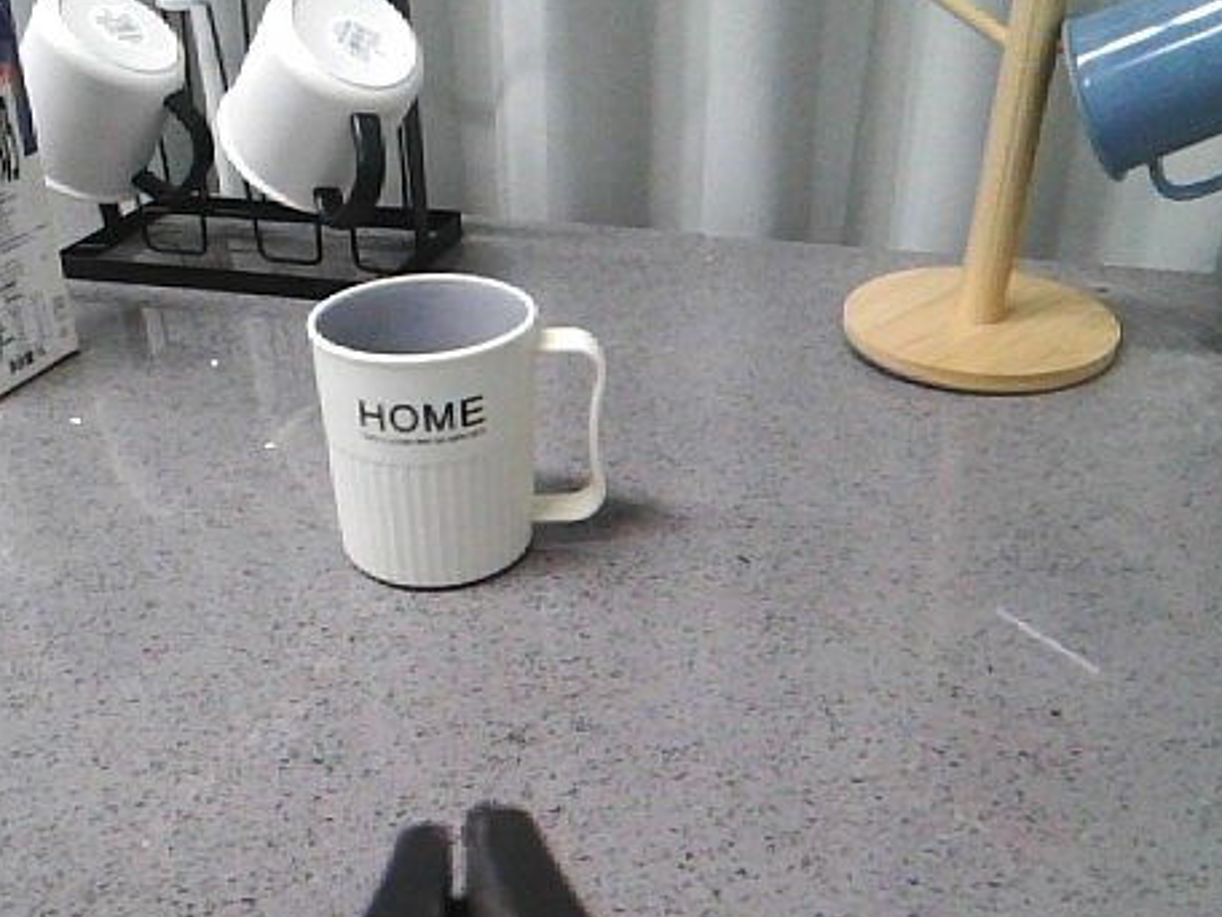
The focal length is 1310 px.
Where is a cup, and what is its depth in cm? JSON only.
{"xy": [435, 427], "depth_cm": 43.1}
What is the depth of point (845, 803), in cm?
36.8
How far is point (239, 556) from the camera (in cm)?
51.0
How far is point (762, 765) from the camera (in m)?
0.384
